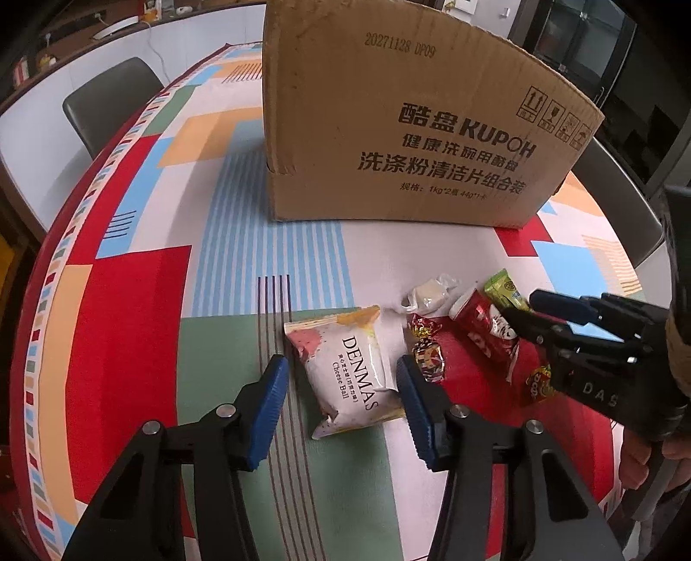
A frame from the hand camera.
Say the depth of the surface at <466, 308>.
Approx. 0.149m.
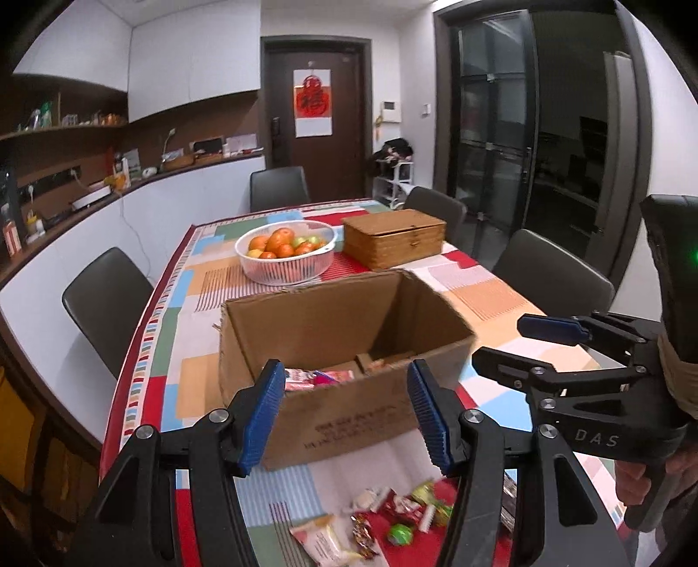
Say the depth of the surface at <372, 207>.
Approx. 1.138m.
